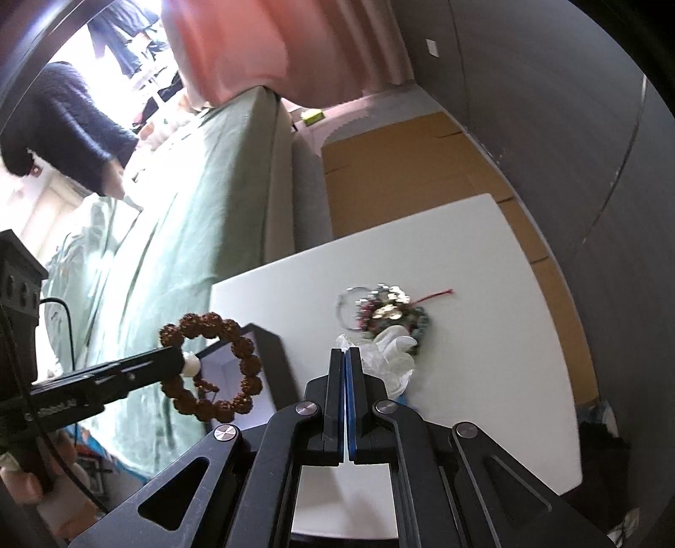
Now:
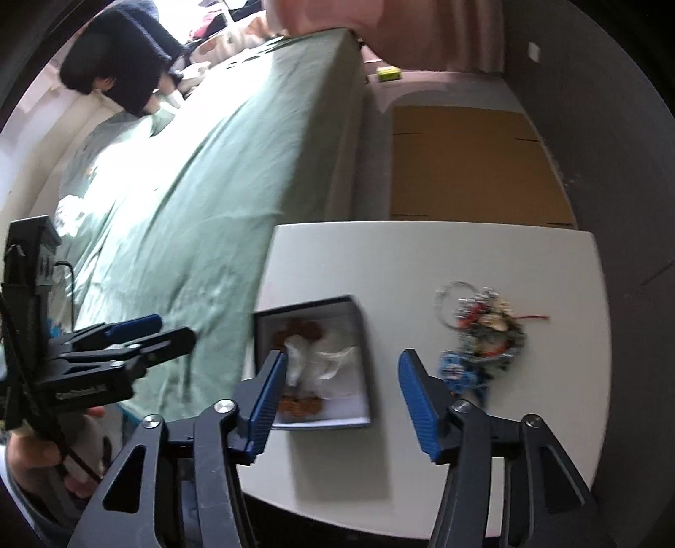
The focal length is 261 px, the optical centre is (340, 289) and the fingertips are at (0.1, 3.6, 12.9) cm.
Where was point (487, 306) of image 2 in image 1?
[376, 301]
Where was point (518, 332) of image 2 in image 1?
[418, 314]
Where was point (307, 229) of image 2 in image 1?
[233, 282]
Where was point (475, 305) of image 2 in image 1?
[367, 303]
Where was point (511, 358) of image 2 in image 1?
[414, 341]
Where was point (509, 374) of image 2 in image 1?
[422, 358]
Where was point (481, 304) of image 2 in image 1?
[371, 301]
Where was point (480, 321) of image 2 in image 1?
[374, 315]
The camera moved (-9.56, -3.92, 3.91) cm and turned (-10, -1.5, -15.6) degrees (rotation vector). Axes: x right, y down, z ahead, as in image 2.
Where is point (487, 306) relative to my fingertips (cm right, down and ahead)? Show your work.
In image 1: (376, 301)
Lens distortion: too large to triangulate
Depth ≈ 22.8 cm
Right of the camera ≈ 14.4 cm
Down from the camera ≈ 1.7 cm
From the fingertips = (right, down, depth) − fingertips = (14.4, 1.7, 22.8) − (0.1, 3.6, 12.9) = (14.3, -1.9, 9.9) cm
Would closing now pinch that exact spot? no
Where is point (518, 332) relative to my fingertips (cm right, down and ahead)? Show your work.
In image 1: (418, 314)
Lens distortion: too large to triangulate
Depth ≈ 21.1 cm
Right of the camera ≈ 17.5 cm
Down from the camera ≈ 4.2 cm
From the fingertips = (right, down, depth) − fingertips = (17.5, 4.2, 21.1) − (0.1, 3.6, 12.9) = (17.4, 0.6, 8.2) cm
Would closing now pinch that exact spot? no
